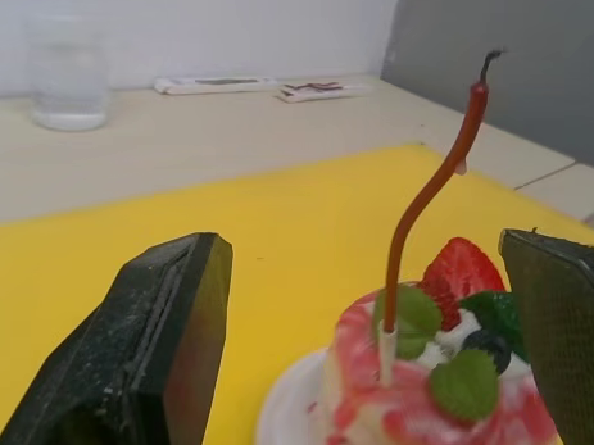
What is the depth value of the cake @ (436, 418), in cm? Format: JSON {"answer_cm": 15.3}
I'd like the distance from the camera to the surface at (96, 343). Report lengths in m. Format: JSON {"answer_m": 0.065}
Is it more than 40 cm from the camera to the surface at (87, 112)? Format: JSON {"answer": true}
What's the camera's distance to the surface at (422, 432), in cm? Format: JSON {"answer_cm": 15.3}
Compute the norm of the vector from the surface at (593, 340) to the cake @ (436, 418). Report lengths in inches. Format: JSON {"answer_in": 3.7}
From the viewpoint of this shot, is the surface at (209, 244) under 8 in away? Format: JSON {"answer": true}
